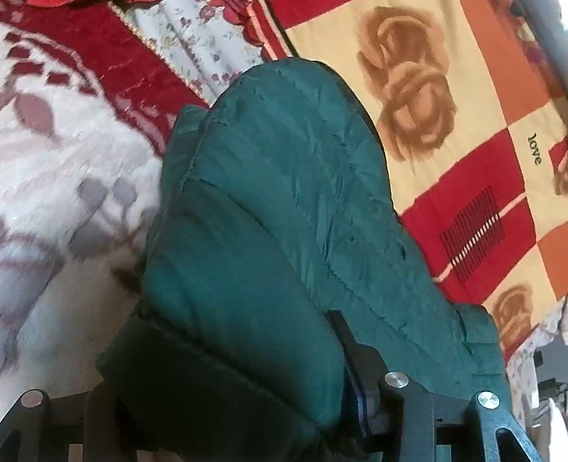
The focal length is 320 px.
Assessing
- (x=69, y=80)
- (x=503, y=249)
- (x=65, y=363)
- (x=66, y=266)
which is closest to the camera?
(x=65, y=363)

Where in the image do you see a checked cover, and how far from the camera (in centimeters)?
[462, 72], 37.3 centimeters

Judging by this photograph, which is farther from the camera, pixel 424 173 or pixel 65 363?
pixel 424 173

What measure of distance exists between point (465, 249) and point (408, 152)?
0.668 feet

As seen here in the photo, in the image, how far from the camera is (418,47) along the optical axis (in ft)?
1.18

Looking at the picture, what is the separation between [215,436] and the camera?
0.240 feet

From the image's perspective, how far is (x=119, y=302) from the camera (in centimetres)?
15.9

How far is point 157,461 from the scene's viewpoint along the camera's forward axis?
124 mm

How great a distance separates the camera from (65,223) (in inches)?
5.76

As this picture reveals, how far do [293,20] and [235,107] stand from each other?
0.848 ft

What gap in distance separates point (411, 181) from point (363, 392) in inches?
15.20

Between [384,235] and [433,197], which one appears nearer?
[384,235]

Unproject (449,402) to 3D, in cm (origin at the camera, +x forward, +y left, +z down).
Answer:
(7.3, -4.7, 4.7)

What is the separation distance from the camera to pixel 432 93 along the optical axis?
0.39m

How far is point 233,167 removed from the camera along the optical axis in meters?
0.12

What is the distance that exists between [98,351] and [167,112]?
23.2 centimetres

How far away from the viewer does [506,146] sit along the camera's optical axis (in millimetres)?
425

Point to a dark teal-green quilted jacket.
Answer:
[274,234]

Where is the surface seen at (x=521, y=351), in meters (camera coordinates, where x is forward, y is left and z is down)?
(0.667, -0.661, 0.318)
